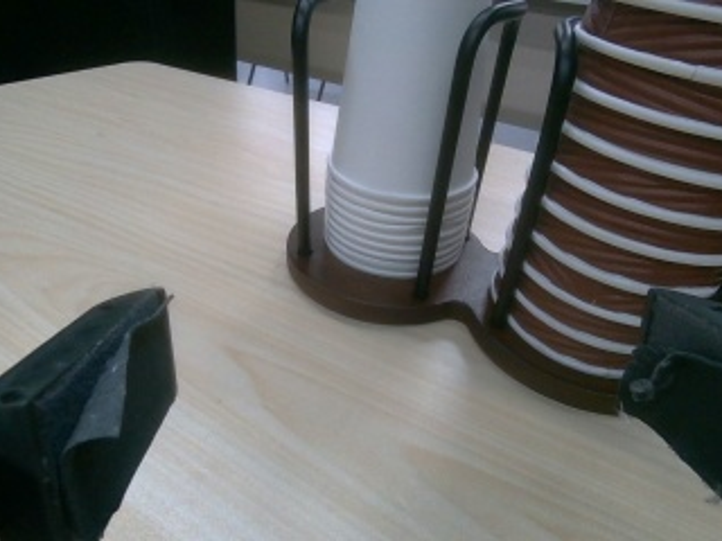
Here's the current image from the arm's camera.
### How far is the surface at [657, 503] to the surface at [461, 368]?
around 0.082 m

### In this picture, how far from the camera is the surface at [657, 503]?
around 0.166 m

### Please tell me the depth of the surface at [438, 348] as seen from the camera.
around 0.220 m

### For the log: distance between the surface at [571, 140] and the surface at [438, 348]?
around 0.102 m

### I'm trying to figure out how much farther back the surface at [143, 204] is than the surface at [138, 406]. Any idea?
around 0.234 m

